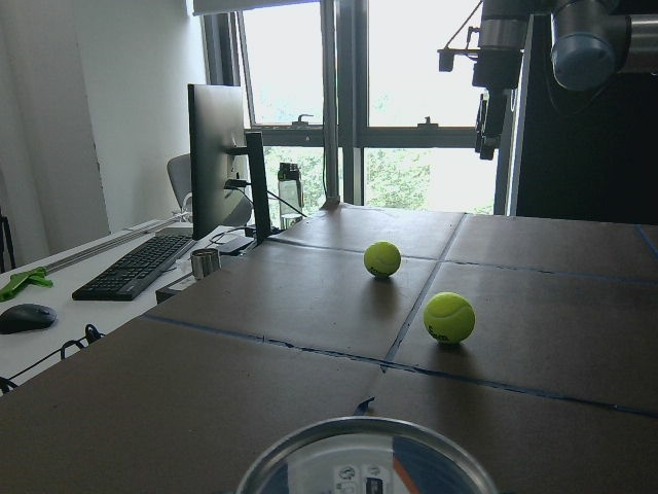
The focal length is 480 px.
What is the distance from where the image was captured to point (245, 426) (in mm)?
495

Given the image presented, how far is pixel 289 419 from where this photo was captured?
19.84 inches

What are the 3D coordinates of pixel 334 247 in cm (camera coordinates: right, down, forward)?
(1.1, -0.5, 105.1)

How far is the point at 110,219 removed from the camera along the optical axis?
225.8cm

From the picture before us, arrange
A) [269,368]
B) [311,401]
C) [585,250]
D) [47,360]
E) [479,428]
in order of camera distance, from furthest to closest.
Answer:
[585,250]
[47,360]
[269,368]
[311,401]
[479,428]

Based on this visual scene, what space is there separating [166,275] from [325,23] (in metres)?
0.806

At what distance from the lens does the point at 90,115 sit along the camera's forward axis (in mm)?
2114

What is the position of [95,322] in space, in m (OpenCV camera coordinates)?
(-0.474, 0.147, 0.967)

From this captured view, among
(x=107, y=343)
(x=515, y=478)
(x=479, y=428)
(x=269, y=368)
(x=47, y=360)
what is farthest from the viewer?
(x=47, y=360)

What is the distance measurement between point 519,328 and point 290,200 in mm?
885

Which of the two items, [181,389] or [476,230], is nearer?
[181,389]

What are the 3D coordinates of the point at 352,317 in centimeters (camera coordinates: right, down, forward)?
(3.4, 10.3, 72.6)

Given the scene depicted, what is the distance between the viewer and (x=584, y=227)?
114.0cm

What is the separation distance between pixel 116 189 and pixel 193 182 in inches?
59.09

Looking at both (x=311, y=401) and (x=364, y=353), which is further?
(x=364, y=353)

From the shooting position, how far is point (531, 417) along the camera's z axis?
1.622 ft

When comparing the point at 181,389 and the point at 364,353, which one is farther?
the point at 364,353

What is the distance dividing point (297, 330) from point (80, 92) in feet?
6.313

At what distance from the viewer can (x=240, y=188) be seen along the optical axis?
1300 mm

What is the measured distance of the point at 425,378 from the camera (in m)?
0.569

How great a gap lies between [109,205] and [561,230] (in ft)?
6.378

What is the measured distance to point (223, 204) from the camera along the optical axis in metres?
1.184

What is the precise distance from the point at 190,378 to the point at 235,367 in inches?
2.17
